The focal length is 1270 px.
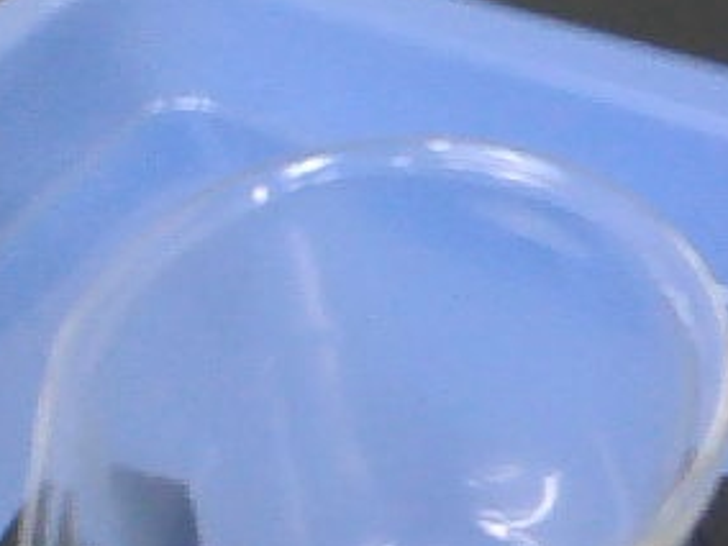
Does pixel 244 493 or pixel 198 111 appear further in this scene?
pixel 198 111

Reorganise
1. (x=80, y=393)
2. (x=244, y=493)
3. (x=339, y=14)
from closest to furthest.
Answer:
(x=80, y=393) → (x=244, y=493) → (x=339, y=14)

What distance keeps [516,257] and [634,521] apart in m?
0.032

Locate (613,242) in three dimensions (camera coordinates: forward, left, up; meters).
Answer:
(0.113, -0.023, 0.003)

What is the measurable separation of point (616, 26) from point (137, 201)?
0.122m

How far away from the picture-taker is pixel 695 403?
108mm

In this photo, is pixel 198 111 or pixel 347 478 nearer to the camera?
pixel 347 478

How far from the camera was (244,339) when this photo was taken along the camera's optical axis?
0.400 feet

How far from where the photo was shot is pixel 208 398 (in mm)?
120

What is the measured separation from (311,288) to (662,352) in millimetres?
34

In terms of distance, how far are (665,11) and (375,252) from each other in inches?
8.11

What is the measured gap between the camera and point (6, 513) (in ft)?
0.751

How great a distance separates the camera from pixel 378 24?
243 mm

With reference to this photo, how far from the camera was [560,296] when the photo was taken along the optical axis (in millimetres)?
120

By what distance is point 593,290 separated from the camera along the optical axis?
0.384 ft

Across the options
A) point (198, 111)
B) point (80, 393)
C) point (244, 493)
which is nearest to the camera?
point (80, 393)

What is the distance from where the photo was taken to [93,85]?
0.274 meters

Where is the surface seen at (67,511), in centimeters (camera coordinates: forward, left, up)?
(9.9, 2.2, -1.8)

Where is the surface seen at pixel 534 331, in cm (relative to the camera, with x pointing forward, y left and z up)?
(12.4, -1.7, -0.6)

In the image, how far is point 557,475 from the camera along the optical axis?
13.5 centimetres

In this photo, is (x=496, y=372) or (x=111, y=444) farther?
(x=496, y=372)
